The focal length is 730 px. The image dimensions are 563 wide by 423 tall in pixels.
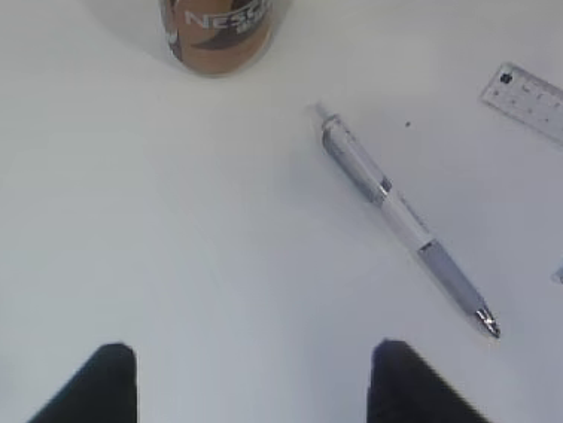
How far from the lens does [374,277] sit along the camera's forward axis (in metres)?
0.374

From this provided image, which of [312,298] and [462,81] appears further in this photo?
[462,81]

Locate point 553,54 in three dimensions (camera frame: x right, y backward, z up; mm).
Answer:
(149, -415, 87)

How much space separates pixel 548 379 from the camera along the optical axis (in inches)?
14.34

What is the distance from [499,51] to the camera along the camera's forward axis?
0.414 m

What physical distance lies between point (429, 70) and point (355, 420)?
0.191m

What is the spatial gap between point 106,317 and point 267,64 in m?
0.162

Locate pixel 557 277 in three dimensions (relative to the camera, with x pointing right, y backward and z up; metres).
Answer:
(0.138, -0.379, -0.033)

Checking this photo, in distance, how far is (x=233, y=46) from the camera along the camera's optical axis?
36.8 cm

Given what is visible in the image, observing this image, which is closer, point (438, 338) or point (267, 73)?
point (438, 338)

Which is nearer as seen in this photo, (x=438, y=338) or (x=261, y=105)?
(x=438, y=338)

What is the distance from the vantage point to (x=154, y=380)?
13.96 inches

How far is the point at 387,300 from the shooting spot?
0.371 metres

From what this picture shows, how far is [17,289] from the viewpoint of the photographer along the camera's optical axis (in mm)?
364

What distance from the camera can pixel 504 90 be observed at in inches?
16.04

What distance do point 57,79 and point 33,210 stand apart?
76 millimetres

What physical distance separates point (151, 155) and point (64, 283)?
0.264 feet

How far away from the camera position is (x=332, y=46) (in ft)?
1.347

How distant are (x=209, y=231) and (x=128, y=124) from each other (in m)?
0.075

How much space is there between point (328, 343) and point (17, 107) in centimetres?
20.8

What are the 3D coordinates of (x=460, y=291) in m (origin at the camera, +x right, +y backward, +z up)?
(0.088, -0.368, -0.039)
